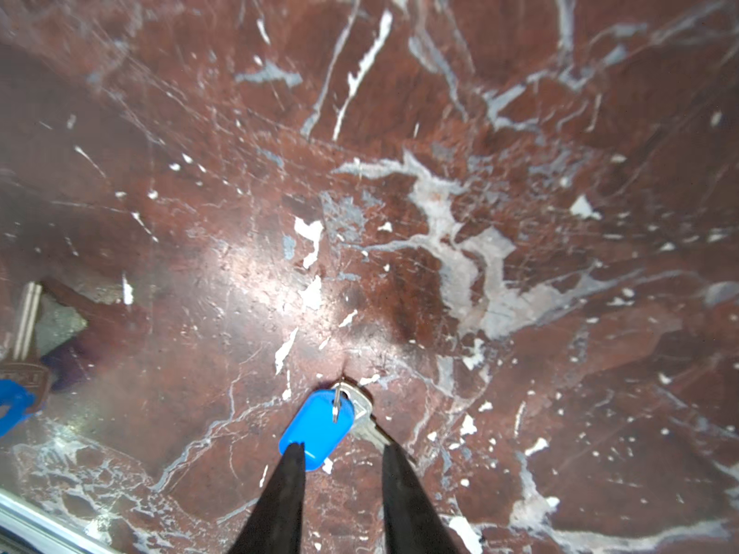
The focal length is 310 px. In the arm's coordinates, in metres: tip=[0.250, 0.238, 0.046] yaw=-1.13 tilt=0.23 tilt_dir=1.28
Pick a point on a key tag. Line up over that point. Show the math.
Key tag: pixel (312, 430)
Spot straight below the gripper: (358, 378)
Offset right in the image ~ -0.018 m
Offset up in the image ~ -0.022 m
Image right, in the arm's axes = (cos(yaw), sin(yaw)) = (cos(-1.13), sin(-1.13)) = (0.427, -0.904)
Image up, in the arm's axes = (-sin(yaw), cos(yaw)) = (0.904, 0.427)
Move = offset right * image right + offset up * image up = -0.018 * (0.427, -0.904) + (-0.022) * (0.904, 0.427) = (-0.028, 0.007) m
Goal = tip + move = (0.250, 0.238) + (-0.028, 0.007) = (0.222, 0.245) m
Length of the move = sqrt((-0.028)**2 + 0.007**2) = 0.029 m
Lined up to begin with (within 0.02 m)? 0.029 >= 0.02, so no
